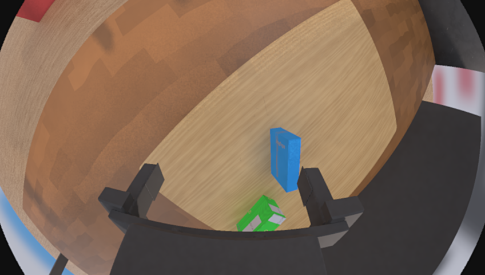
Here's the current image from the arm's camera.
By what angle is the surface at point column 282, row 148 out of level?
Roughly 90 deg
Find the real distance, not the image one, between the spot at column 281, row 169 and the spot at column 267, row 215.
Roughly 6.5 cm
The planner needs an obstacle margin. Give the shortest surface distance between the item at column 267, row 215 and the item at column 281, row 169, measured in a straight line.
Roughly 3.5 cm
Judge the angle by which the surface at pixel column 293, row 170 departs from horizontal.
Roughly 0 deg
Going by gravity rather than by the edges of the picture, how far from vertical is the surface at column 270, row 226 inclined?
Roughly 90 deg
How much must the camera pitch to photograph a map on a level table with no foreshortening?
Roughly 21 deg
